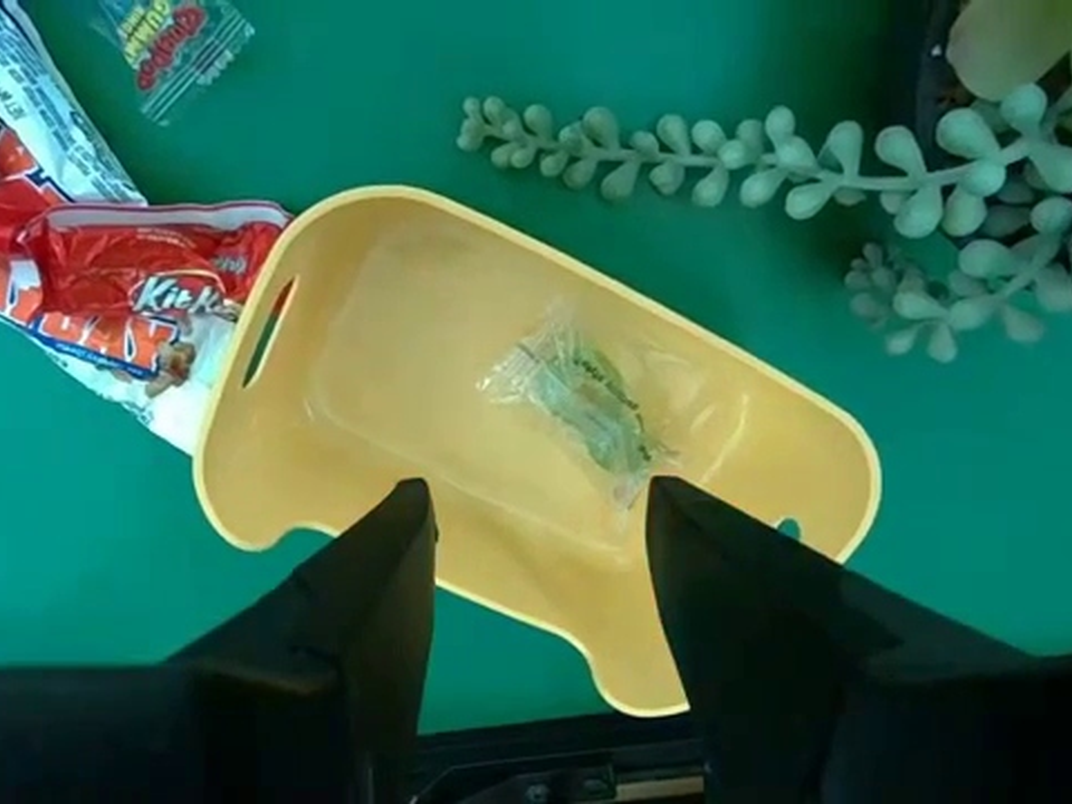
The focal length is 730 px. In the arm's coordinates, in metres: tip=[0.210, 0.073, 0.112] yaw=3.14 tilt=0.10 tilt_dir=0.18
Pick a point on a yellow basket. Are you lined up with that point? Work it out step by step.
Yellow basket: at (340, 293)
Spot straight below the gripper: (542, 320)
Gap right in the picture: about -0.059 m
Gap up in the picture: about 0.007 m
Picture right, in the arm's axes = (cos(yaw), sin(yaw)) = (cos(3.14), sin(3.14)) = (-1.000, 0.002)
Picture up, in the arm's axes = (-sin(yaw), cos(yaw)) = (-0.002, -1.000)
Move = gap right * picture right + gap up * picture up = -0.059 * (-1.000, 0.002) + 0.007 * (-0.002, -1.000) = (0.059, -0.007) m
New position = tip + move = (0.210, 0.073) + (0.059, -0.007) = (0.269, 0.066) m
Length of the move = sqrt(0.059^2 + (-0.007)^2) = 0.059 m
Lined up (within 0.02 m)? 0.059 >= 0.02, so no
